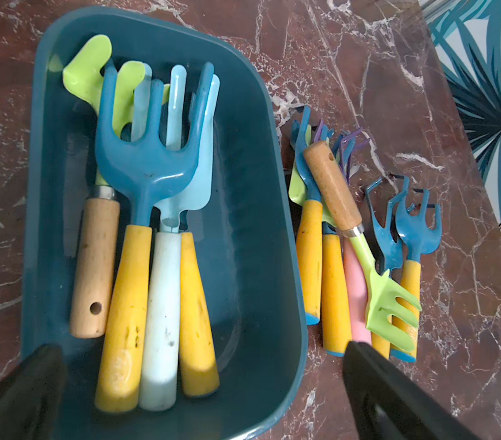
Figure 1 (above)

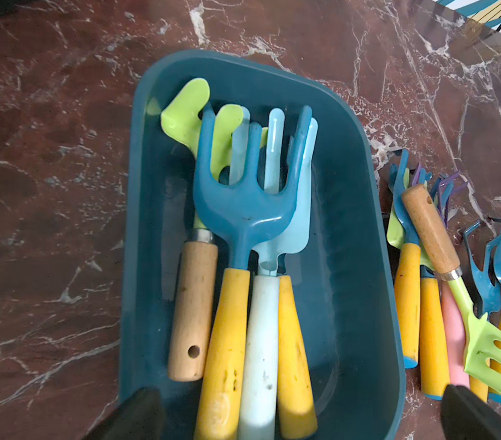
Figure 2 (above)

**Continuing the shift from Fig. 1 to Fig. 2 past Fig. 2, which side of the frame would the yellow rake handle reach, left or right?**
Right.

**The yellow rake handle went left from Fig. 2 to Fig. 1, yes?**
Yes.

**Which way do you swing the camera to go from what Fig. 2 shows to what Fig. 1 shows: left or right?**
Right.

